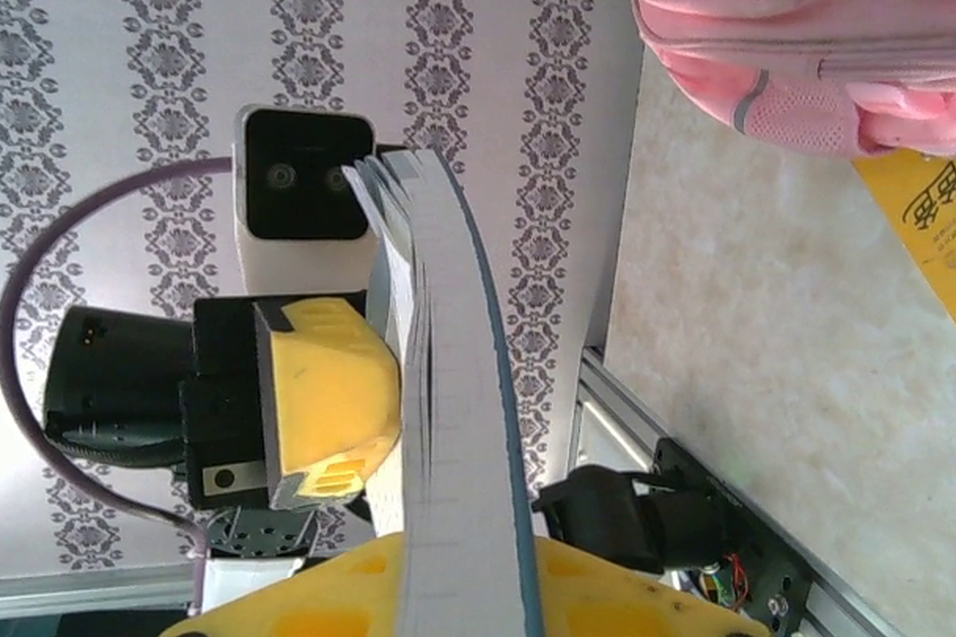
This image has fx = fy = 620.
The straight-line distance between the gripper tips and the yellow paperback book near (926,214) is 0.334 m.
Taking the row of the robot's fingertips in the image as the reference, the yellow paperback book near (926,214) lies above it.
